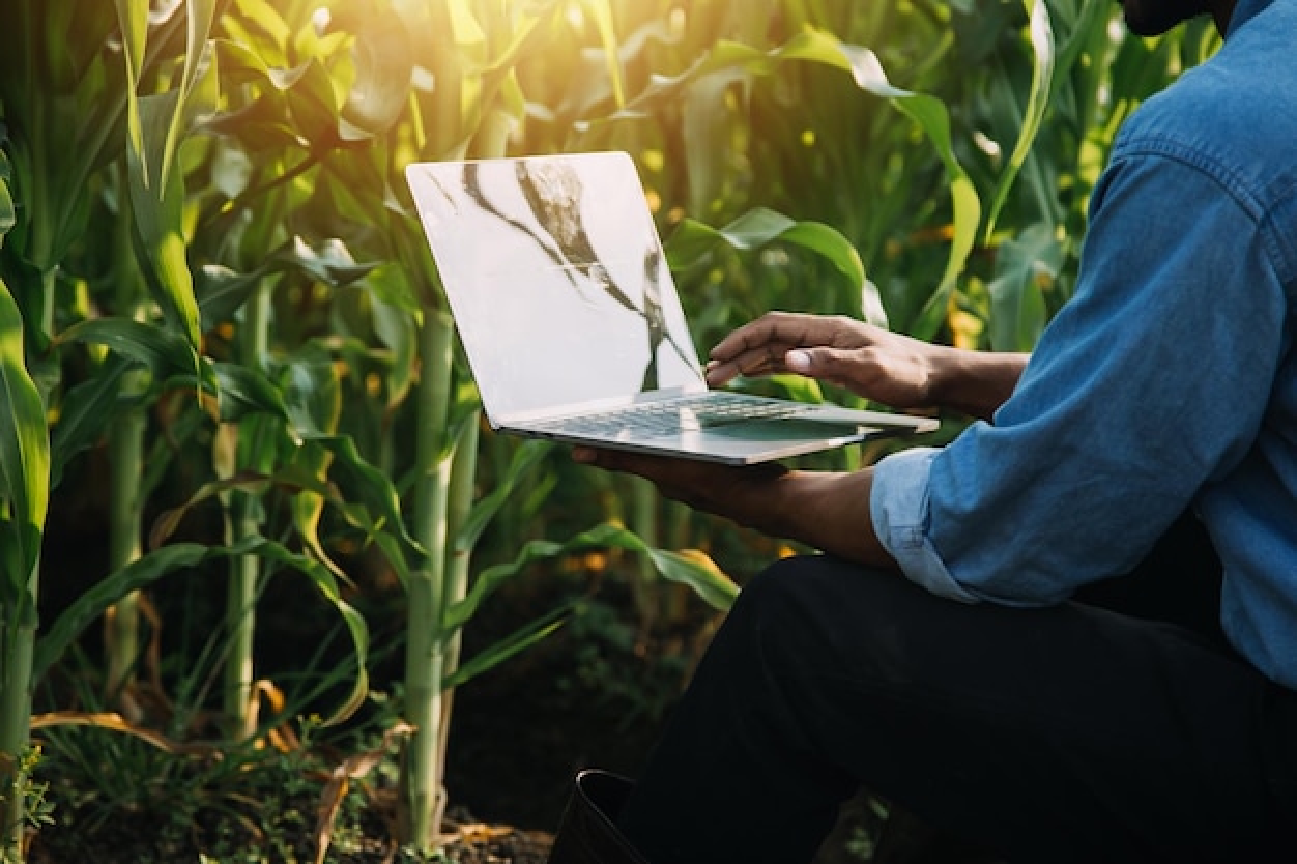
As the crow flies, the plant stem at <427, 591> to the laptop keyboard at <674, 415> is 0.39 m.
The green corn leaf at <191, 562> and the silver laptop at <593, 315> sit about 0.43 m from each other.
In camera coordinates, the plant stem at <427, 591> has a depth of 2.42 m.
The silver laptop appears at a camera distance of 2.22 m.
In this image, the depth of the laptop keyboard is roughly 2.14 m.
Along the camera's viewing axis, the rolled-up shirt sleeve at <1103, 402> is 1.76 m out.
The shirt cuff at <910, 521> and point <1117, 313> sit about 0.21 m from each other.
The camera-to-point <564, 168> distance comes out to 2.25 m.
